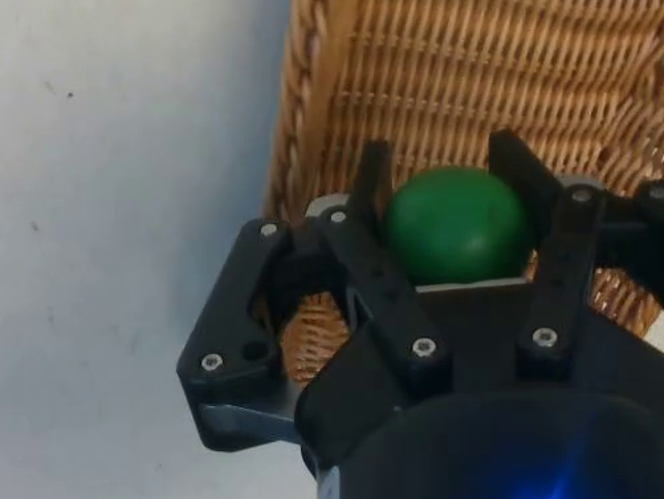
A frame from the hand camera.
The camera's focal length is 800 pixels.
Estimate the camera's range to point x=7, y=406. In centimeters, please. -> Its depth is about 43.6 centimeters.
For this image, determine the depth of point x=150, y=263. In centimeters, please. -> 38.8 centimeters from the camera.
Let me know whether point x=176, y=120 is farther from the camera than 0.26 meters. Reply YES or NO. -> YES
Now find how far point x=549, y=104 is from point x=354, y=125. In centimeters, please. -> I get 8.4 centimeters.
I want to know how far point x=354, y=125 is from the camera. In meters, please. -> Around 0.340 meters.
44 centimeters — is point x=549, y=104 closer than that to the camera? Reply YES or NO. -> YES
